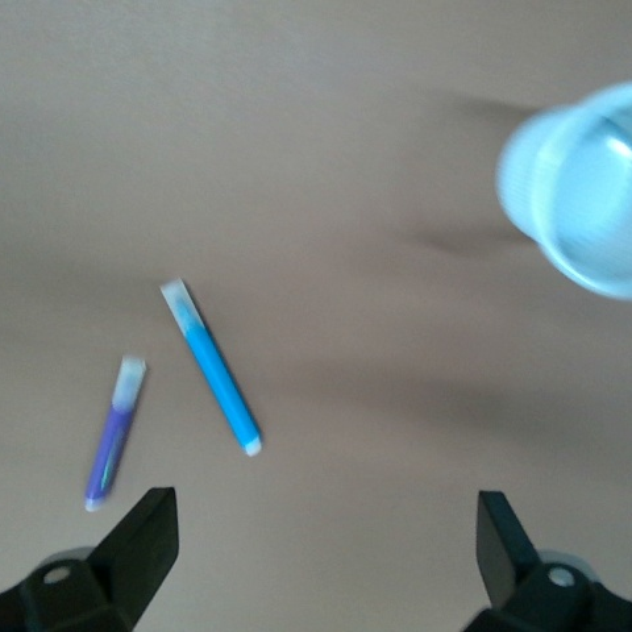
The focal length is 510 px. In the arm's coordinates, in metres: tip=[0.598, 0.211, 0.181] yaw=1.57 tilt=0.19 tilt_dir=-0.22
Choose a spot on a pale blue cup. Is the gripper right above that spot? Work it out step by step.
Pale blue cup: at (631, 183)
Where the gripper would land: (359, 325)
Error right in the image: about 0.159 m
Error up in the image: about 0.091 m
Image right, in the arm's axes = (cos(yaw), sin(yaw)) = (cos(1.57), sin(1.57)) = (0.001, 1.000)
Image up, in the arm's axes = (-sin(yaw), cos(yaw)) = (-1.000, 0.001)
Move = error right * image right + error up * image up = 0.159 * (0.001, 1.000) + 0.091 * (-1.000, 0.001) = (-0.091, 0.159) m
Goal = tip + move = (0.598, 0.211) + (-0.091, 0.159) = (0.507, 0.370) m
Distance to move = sqrt((-0.091)^2 + 0.159^2) = 0.183 m
Lined up (within 0.02 m)? 0.183 >= 0.02, so no
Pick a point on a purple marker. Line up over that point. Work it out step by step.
Purple marker: at (131, 375)
Where the gripper would land: (359, 325)
Error right in the image: about -0.159 m
Error up in the image: about -0.036 m
Image right, in the arm's axes = (cos(yaw), sin(yaw)) = (cos(1.57), sin(1.57)) = (0.001, 1.000)
Image up, in the arm's axes = (-sin(yaw), cos(yaw)) = (-1.000, 0.001)
Move = error right * image right + error up * image up = -0.159 * (0.001, 1.000) + (-0.036) * (-1.000, 0.001) = (0.036, -0.159) m
Goal = tip + move = (0.598, 0.211) + (0.036, -0.159) = (0.634, 0.052) m
Distance to move = sqrt(0.036^2 + (-0.159)^2) = 0.163 m
Lined up to begin with (within 0.02 m)? 0.163 >= 0.02, so no
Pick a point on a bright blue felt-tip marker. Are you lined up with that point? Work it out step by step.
Bright blue felt-tip marker: at (174, 290)
Where the gripper would land: (359, 325)
Error right in the image: about -0.120 m
Error up in the image: about 0.025 m
Image right, in the arm's axes = (cos(yaw), sin(yaw)) = (cos(1.57), sin(1.57)) = (0.001, 1.000)
Image up, in the arm's axes = (-sin(yaw), cos(yaw)) = (-1.000, 0.001)
Move = error right * image right + error up * image up = -0.120 * (0.001, 1.000) + 0.025 * (-1.000, 0.001) = (-0.025, -0.120) m
Goal = tip + move = (0.598, 0.211) + (-0.025, -0.120) = (0.573, 0.091) m
Distance to move = sqrt((-0.025)^2 + (-0.120)^2) = 0.123 m
Lined up (within 0.02 m)? 0.123 >= 0.02, so no
